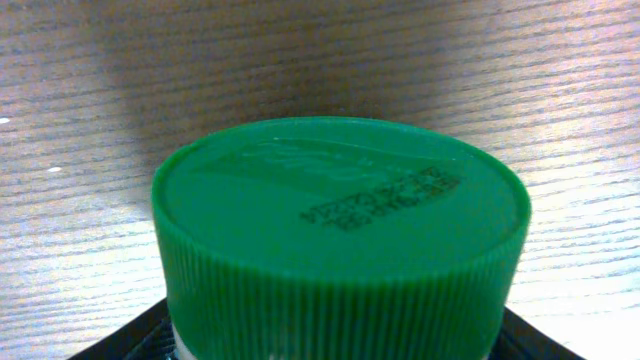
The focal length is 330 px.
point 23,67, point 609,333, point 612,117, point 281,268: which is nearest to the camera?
point 281,268

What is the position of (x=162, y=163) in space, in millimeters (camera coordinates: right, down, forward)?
(-48, -5, 97)

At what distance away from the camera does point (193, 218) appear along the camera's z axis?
0.065 m

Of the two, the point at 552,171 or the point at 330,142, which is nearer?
the point at 330,142

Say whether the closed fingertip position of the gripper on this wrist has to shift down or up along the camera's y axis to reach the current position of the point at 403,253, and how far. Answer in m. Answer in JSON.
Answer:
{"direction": "up", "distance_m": 0.020}

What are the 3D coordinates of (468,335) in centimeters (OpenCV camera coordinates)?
(2.8, 3.0, 6.2)

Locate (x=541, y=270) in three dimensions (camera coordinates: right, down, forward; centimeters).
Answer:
(8.7, 3.6, 12.7)

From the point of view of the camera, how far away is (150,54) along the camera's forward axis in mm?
86

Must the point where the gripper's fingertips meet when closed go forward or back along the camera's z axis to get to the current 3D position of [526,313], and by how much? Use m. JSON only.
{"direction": "forward", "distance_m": 0.041}

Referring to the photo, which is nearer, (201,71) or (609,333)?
(201,71)

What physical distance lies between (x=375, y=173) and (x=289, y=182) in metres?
0.021

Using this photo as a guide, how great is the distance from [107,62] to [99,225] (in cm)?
5.1

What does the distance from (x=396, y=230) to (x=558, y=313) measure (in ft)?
0.402

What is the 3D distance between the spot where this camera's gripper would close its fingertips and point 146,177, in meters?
0.063

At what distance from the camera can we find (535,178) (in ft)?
0.364

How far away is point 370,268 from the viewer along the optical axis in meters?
0.055

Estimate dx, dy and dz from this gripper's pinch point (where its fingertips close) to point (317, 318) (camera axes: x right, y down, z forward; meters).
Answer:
(0.000, -0.011, -0.042)

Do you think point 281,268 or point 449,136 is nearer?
point 281,268

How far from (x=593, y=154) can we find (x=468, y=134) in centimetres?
4.7

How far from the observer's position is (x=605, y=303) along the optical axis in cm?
13.8

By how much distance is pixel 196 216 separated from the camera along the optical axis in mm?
66

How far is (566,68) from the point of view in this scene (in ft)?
0.319

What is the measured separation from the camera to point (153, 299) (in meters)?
0.116

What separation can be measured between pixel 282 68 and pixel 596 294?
0.511 ft

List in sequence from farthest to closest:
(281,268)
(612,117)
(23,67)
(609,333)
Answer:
1. (609,333)
2. (612,117)
3. (23,67)
4. (281,268)

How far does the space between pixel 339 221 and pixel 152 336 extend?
4.6 cm

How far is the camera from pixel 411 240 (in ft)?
0.204
